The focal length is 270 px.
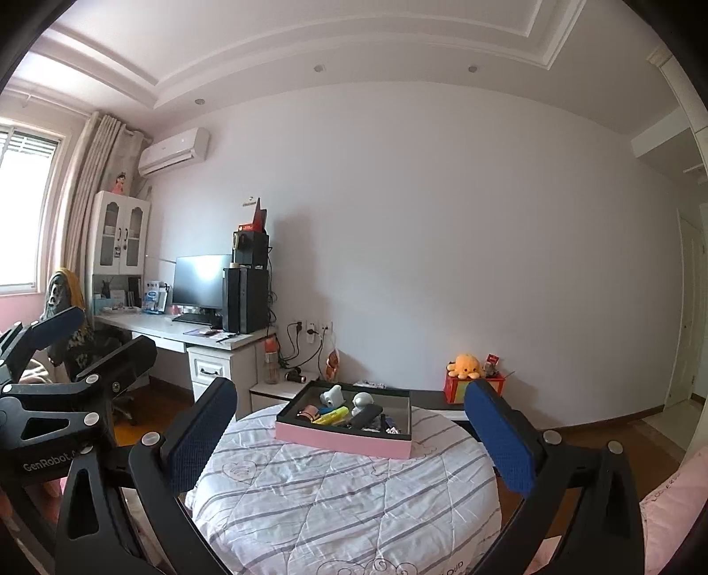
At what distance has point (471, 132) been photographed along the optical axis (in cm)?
143.8

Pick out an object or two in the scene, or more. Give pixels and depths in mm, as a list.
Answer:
- small pink roll (309,413): 555 mm
- black bar (368,417): 556 mm
- black tower (245,301): 1392 mm
- red box (457,392): 1335 mm
- quilt (336,490): 365 mm
- white desk (177,330): 1369 mm

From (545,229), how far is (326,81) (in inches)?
73.37

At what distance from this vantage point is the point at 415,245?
1.546 meters

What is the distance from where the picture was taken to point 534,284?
1.419m

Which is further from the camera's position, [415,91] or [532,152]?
[415,91]

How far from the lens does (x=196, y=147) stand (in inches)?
65.57

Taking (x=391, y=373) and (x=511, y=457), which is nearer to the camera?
(x=511, y=457)

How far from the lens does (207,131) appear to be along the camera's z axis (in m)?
1.734

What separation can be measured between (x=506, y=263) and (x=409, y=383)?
0.948 m

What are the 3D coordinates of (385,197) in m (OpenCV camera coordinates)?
(0.227, -0.640, 1.564)

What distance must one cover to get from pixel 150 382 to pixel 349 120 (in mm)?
2780

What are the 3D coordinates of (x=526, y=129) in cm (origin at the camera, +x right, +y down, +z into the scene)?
(128.2, -125.0, 135.0)

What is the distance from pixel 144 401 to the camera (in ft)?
5.432

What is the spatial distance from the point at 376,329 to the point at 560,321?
1.241 metres

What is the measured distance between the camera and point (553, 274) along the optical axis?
4.558ft

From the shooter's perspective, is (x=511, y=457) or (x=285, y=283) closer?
(x=511, y=457)

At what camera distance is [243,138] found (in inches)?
67.97
